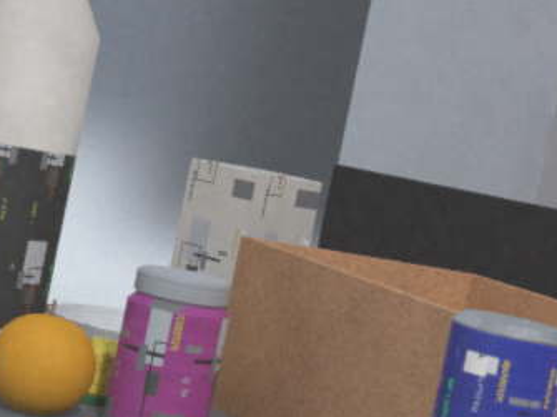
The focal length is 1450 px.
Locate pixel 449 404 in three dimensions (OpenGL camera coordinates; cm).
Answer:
(7.4, -8.4, -62.7)

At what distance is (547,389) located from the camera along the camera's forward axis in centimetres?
62.0

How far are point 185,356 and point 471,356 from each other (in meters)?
0.266

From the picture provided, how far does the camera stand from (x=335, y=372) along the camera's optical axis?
875 mm

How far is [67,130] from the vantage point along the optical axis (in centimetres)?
91.9

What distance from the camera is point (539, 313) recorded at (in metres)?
1.019

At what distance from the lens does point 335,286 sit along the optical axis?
0.891m

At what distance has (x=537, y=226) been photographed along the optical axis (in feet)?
8.437

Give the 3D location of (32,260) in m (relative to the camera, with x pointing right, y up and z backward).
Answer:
(-0.155, -0.033, -0.916)

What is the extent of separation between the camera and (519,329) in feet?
2.023

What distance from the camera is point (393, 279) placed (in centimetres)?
106.8

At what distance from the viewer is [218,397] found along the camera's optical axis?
100.9 centimetres

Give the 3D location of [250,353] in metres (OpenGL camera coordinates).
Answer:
(-0.019, -0.097, -0.978)
